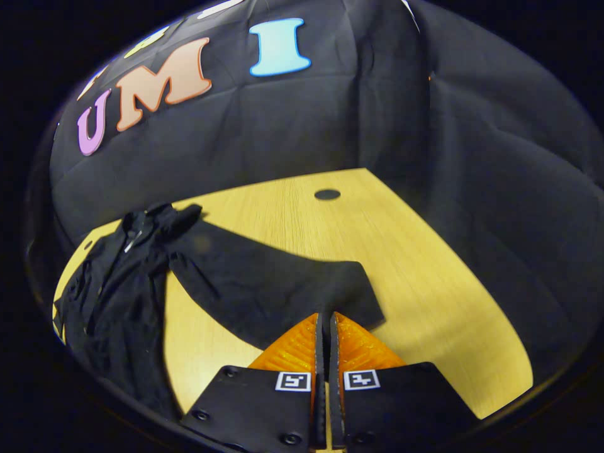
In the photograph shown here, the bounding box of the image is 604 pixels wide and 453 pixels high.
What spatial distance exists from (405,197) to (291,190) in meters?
0.439

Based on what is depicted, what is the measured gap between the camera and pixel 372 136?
0.518 meters

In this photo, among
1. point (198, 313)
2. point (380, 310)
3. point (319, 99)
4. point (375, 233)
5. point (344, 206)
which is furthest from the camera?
point (319, 99)

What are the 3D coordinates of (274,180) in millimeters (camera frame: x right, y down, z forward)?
(-78, -149, 569)

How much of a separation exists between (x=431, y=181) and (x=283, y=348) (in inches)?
29.21

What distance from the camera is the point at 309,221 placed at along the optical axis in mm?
321

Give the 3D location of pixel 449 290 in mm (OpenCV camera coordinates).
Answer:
(155, 73, 168)

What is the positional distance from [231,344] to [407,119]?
27.81 inches

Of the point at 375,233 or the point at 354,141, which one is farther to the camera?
the point at 354,141

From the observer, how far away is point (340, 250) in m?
0.254

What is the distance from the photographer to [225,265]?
25.8 cm

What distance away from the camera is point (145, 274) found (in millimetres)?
238

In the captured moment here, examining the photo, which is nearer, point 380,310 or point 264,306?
point 380,310

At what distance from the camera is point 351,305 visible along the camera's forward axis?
166 millimetres

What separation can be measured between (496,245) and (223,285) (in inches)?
26.51

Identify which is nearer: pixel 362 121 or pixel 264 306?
pixel 264 306

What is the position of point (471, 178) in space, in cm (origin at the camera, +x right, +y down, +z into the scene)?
(49.3, -18.1, 45.0)

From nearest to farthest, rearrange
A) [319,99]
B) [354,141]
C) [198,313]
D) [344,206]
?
[198,313]
[344,206]
[319,99]
[354,141]

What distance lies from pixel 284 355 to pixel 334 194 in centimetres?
35.0

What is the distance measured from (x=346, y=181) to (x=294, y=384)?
1.464 feet

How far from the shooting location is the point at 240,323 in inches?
6.98

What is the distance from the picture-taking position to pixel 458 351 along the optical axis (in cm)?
10.8

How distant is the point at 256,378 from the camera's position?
58 millimetres
